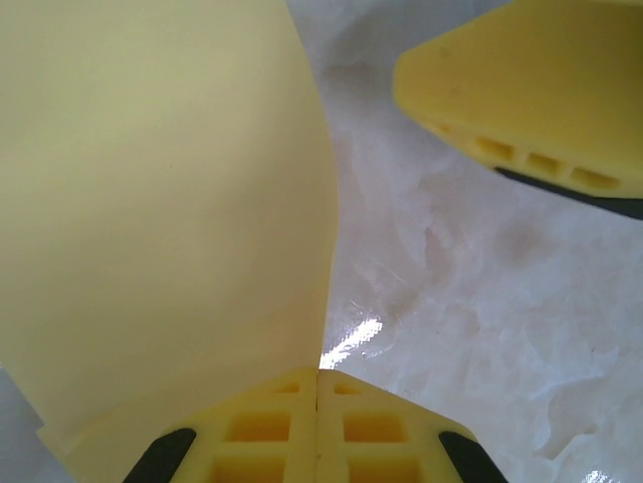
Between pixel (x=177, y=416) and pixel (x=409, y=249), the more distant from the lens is pixel (x=409, y=249).
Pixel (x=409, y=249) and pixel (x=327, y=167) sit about 1.6 inches from each other.
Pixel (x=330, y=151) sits 5.0 inches from the camera.
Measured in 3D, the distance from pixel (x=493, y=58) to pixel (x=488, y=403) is 4.9 inches.
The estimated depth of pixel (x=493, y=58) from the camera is 3.1 inches.
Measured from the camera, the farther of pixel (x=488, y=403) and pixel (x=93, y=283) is pixel (x=488, y=403).
